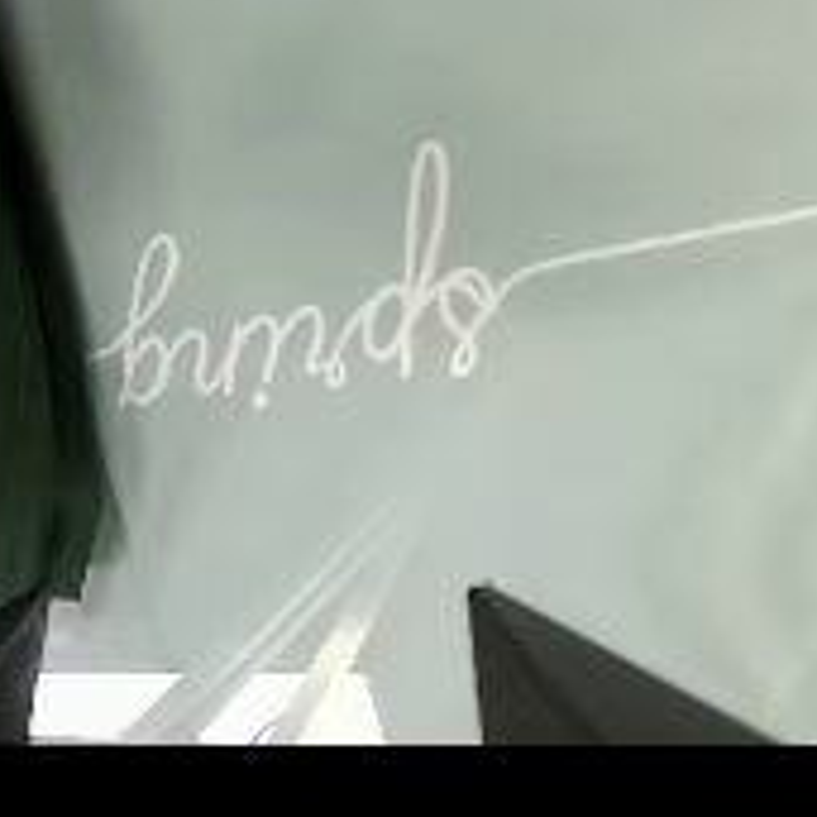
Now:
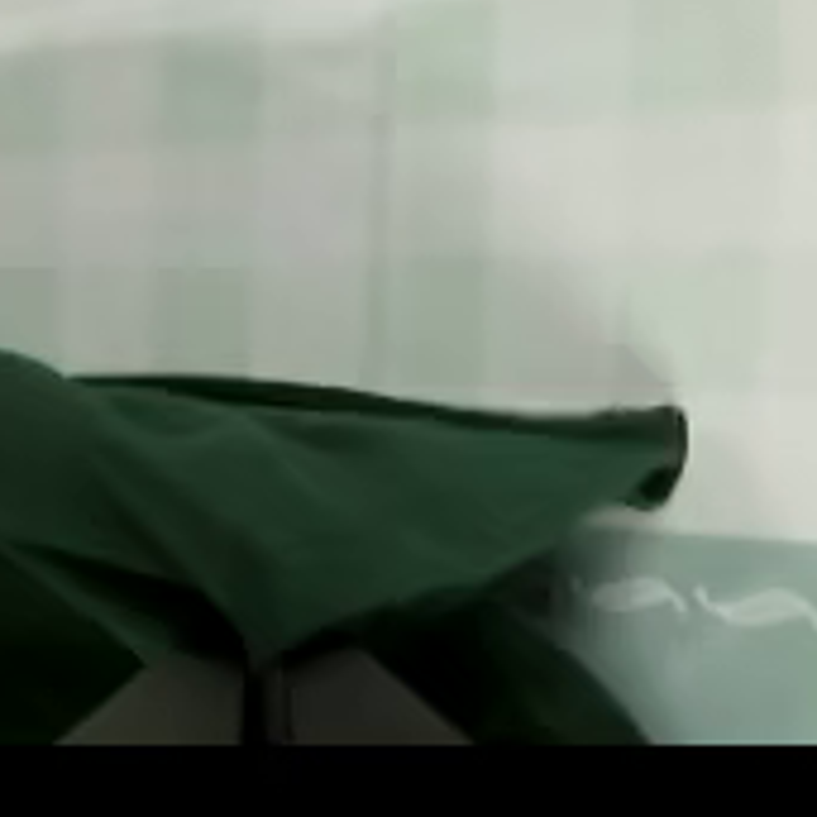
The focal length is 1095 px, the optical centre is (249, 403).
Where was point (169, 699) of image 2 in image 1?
on the gripper
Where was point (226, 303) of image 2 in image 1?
out of view
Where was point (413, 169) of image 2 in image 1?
out of view
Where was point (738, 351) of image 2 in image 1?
out of view
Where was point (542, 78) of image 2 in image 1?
out of view
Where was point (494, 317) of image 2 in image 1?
out of view
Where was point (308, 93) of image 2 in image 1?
out of view
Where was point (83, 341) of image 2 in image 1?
out of view
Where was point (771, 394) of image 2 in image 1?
out of view
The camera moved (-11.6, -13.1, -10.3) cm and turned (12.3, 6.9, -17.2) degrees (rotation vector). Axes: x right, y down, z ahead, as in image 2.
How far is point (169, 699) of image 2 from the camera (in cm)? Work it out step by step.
In image 1: it moves with the camera, so can't triangulate
Depth ≈ 14.3 cm
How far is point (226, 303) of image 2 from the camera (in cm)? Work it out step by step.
In image 1: out of view, so can't triangulate
Depth ≈ 38.2 cm
